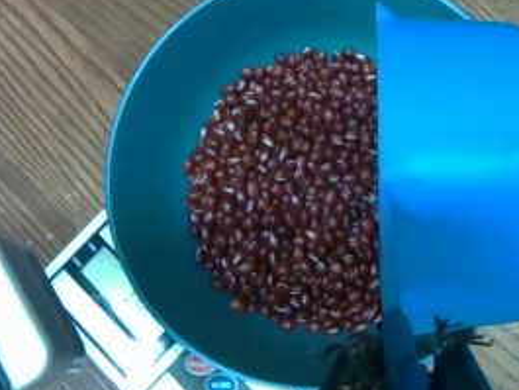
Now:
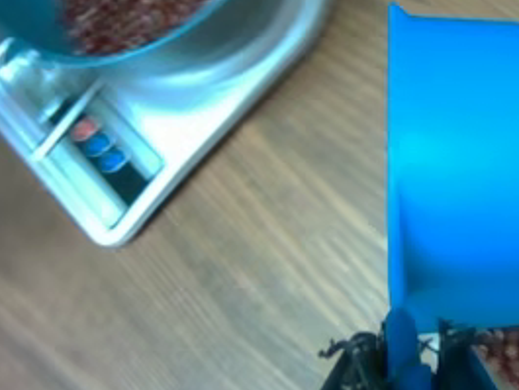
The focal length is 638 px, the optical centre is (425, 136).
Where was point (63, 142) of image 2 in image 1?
[174, 372]
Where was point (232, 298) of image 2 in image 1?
out of view
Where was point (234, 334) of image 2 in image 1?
out of view
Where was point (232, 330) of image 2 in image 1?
out of view
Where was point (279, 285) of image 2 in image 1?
out of view
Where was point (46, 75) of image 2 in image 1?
hidden
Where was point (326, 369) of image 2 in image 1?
out of view
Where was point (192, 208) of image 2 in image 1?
out of view
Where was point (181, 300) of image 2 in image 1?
out of view
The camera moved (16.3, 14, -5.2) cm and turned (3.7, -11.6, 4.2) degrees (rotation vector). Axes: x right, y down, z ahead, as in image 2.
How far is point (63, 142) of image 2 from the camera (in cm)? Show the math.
Match in image 1: (174, 372)
Lens distortion: small
Corrected for the turn = (174, 372) rotated by (-3.7, 11.6, -4.2) degrees = (328, 419)
Parallax in y = 419 − 142 = 277 px
Pixels from centre = 419 − 136 = 283 px
Depth = (focal length × move down − pixels from centre × move ahead) ÷ parallax = (638 × 14 − 283 × (-5.2)) ÷ 277 = (8932 − (-1471.6)) ÷ 277 = 10403.6 ÷ 277 = 37.6 cm
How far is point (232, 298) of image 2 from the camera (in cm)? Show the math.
Match in image 1: out of view, so can't triangulate
Depth ≈ 34.9 cm
